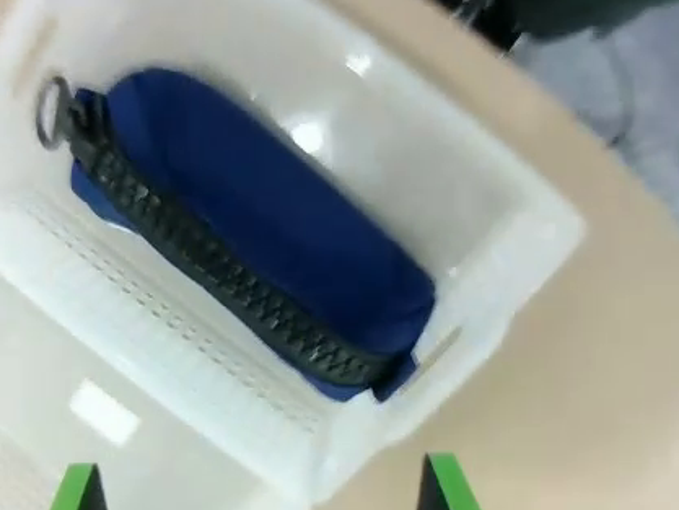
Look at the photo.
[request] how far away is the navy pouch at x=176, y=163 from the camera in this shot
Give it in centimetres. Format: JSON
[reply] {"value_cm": 27.3}
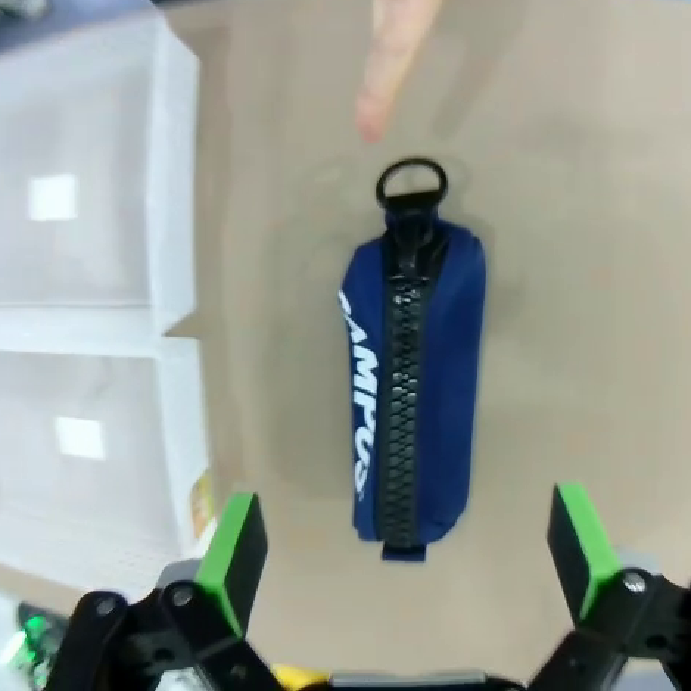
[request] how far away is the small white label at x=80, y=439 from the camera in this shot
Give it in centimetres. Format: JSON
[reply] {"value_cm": 40.7}
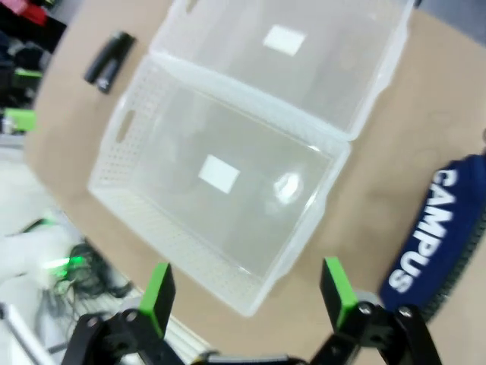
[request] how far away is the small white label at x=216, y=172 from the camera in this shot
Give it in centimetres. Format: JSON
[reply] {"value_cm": 37.2}
